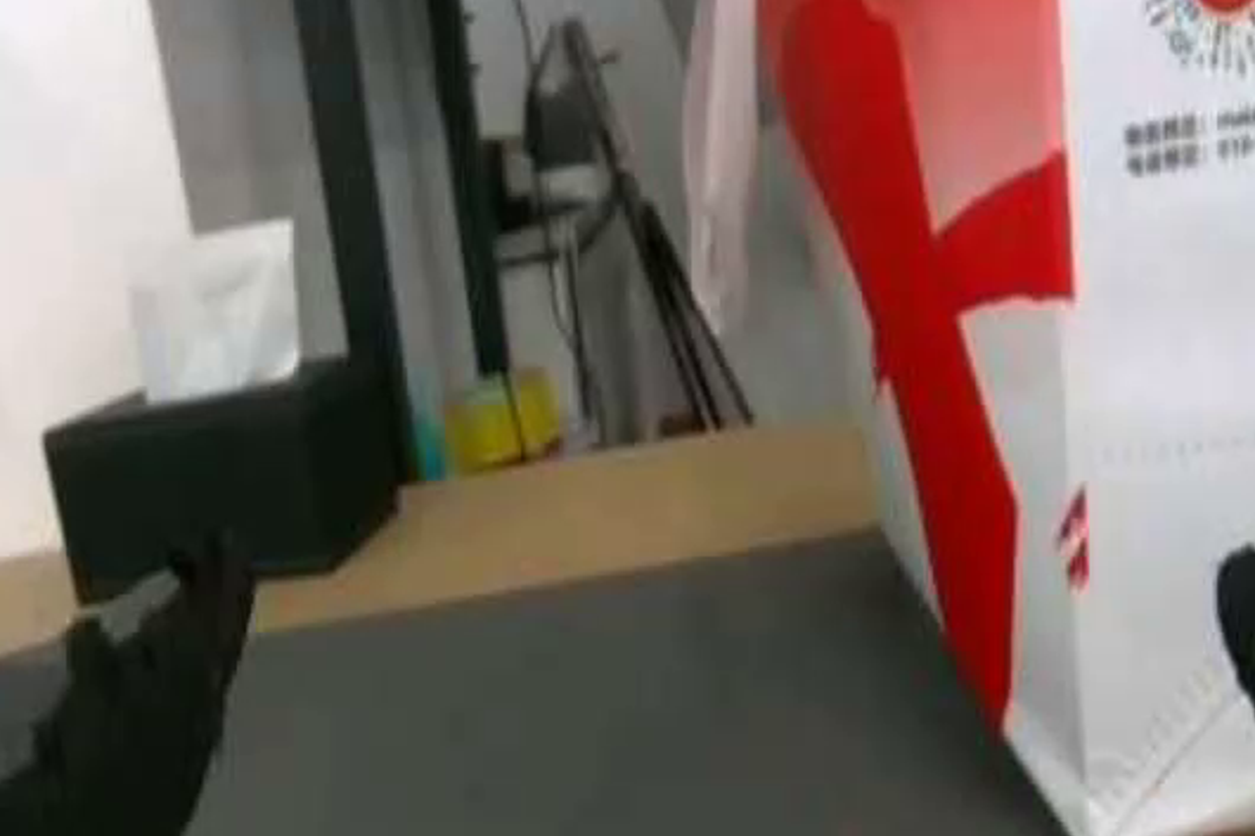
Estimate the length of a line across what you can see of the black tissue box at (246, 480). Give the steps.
Actual size ≈ 23.0 cm
Endpoints: (60, 517), (394, 451)
Apparent size = √((394 - 60)² + (517 - 451)²) = 340 px
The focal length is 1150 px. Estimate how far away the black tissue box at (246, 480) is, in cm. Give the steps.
Depth = focal length · actual size / apparent size = 1150 · 23.0 / 340 = 77.8 cm
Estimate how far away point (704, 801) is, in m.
0.44
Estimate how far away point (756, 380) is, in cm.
329.5
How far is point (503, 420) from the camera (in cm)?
116.5
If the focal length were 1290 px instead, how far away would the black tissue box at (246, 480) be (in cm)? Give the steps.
Depth = focal length · actual size / apparent size = 1290 · 23.0 / 340 = 87.3 cm
